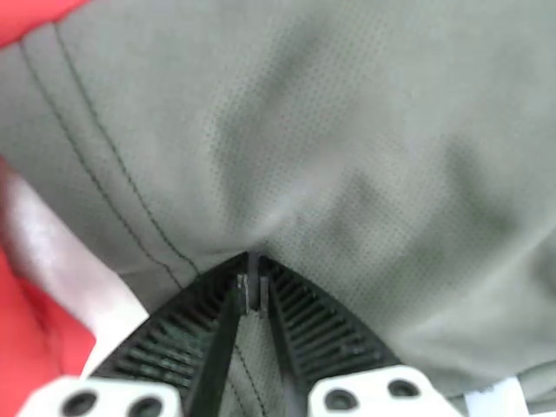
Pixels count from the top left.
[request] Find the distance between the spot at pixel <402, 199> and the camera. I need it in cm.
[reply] 13.7 cm
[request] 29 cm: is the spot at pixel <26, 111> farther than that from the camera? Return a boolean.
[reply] False
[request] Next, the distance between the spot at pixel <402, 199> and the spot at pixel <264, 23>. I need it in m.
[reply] 0.073 m
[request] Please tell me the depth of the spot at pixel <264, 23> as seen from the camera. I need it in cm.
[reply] 12.0 cm
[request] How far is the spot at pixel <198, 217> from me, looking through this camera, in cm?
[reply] 13.5 cm
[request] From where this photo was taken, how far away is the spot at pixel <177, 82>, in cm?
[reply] 12.6 cm
